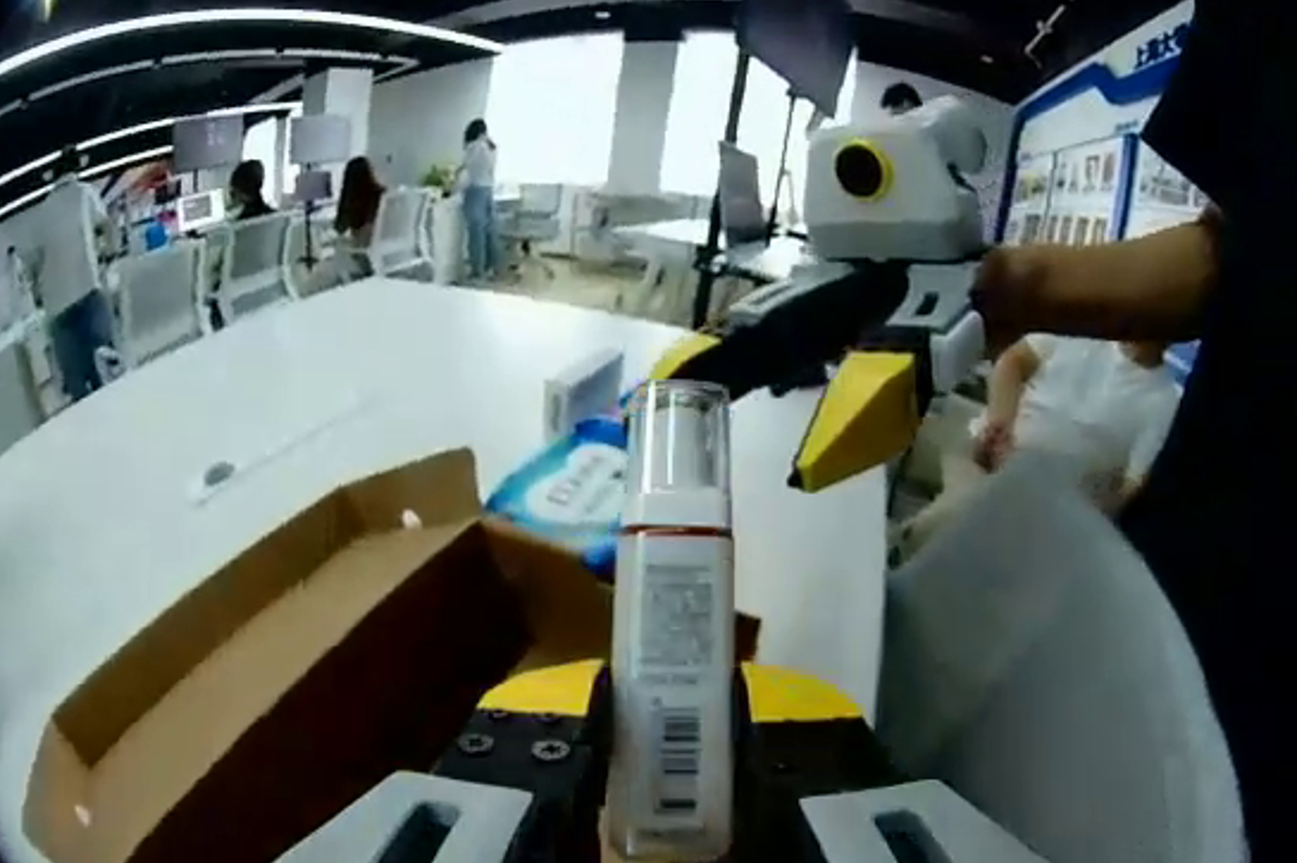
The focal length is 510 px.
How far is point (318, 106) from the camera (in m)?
3.543
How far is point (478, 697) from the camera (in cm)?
24.3
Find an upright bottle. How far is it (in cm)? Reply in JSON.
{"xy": [673, 618], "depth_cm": 10.3}
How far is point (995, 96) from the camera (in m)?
2.848
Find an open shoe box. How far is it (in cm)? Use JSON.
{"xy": [289, 690], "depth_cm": 13.6}
